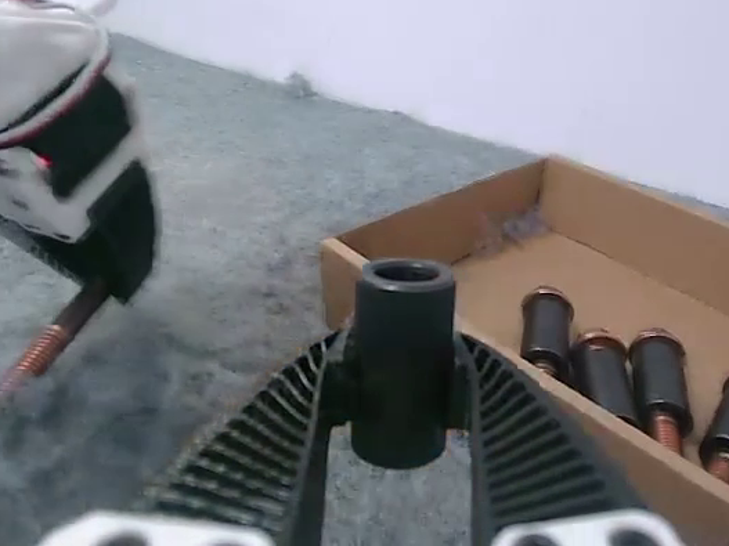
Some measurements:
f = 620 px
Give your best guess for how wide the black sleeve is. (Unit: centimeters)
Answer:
2.1 cm.
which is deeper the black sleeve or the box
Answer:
The box.
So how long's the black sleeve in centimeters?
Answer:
4.0 cm.
